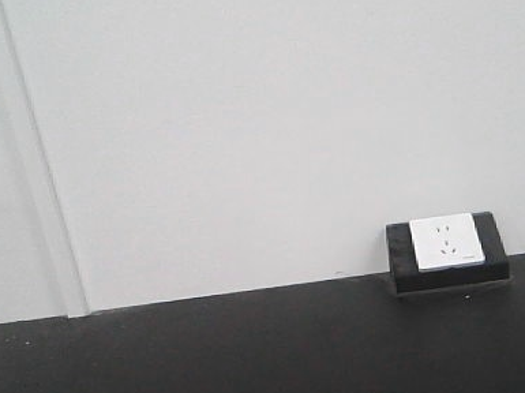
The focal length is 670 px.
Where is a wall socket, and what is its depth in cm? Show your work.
Position in the image: (446, 242)
Edge pixels: (413, 246), (478, 237)
Apparent span = √((478 - 413)² + (246 - 237)²) = 66 px
True span ≈ 8.5 cm
Depth = focal length · true span / apparent span = 670 · 8.5 / 66 = 86.3 cm
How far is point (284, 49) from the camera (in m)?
0.823
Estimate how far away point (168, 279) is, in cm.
92.0
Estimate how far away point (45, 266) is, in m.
0.896
